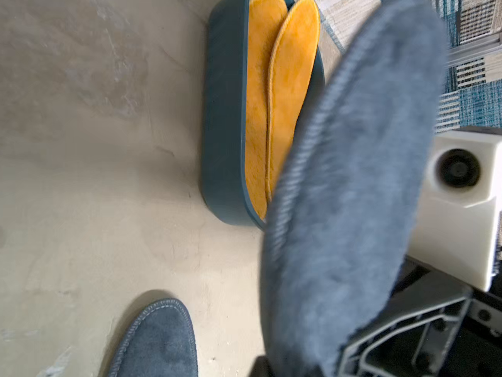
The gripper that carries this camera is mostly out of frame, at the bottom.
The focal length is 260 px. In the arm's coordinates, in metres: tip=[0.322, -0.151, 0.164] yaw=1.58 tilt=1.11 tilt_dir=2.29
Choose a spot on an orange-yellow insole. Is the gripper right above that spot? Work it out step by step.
Orange-yellow insole: pixel (295, 46)
Spot straight below the gripper: (106, 320)
Error right in the picture: about 0.146 m
Error up in the picture: about 0.269 m
Picture right, in the arm's axes = (cos(yaw), sin(yaw)) = (cos(1.58), sin(1.58)) = (-0.009, 1.000)
Picture up, in the arm's axes = (-sin(yaw), cos(yaw)) = (-1.000, -0.009)
Move = error right * picture right + error up * picture up = 0.146 * (-0.009, 1.000) + 0.269 * (-1.000, -0.009) = (-0.270, 0.144) m
New position = tip + move = (0.322, -0.151) + (-0.270, 0.144) = (0.052, -0.007) m
Length of the move = sqrt((-0.270)^2 + 0.144^2) = 0.306 m
Lined up (within 0.02 m)? 0.306 >= 0.02, so no
